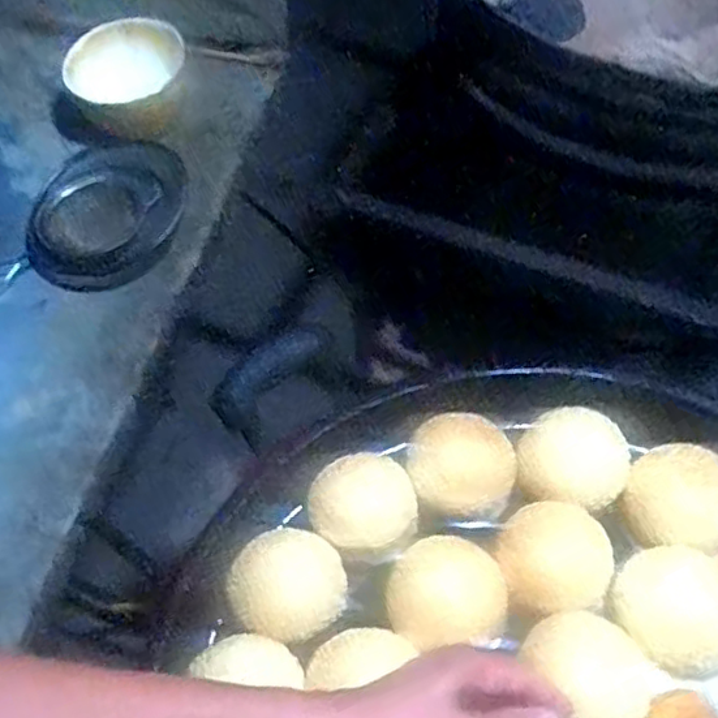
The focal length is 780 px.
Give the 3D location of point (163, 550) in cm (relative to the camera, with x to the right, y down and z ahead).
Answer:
(-16.3, 16.0, 62.9)

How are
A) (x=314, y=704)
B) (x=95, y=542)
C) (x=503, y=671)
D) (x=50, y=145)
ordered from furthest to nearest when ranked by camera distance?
(x=50, y=145), (x=95, y=542), (x=503, y=671), (x=314, y=704)

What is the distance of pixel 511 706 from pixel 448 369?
333 millimetres

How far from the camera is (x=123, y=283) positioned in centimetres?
69.5

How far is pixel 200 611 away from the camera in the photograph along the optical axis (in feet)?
2.079

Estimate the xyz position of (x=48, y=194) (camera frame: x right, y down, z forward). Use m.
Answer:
(-0.306, -0.161, 0.754)

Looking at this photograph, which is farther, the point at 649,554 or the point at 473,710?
the point at 649,554

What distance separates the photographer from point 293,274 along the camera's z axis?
2.443ft

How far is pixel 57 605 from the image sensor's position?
563mm

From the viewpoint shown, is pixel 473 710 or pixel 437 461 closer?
pixel 473 710

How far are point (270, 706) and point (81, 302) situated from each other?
1.409 feet

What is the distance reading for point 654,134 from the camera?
80.3cm

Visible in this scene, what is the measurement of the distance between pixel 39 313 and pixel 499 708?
0.506 metres

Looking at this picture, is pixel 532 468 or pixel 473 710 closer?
pixel 473 710

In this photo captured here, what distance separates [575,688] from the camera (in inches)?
22.63

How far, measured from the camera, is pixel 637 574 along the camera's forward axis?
2.074 ft

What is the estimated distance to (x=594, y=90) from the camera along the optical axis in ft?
2.630

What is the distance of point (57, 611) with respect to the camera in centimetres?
56.4

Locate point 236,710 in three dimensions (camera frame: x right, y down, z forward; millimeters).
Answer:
(-63, 181, 387)

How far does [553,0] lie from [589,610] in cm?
71.8

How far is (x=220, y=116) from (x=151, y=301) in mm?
249

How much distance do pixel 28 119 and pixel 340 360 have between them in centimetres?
47.9

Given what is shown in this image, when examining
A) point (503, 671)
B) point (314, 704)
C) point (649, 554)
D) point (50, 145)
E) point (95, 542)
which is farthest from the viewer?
point (50, 145)
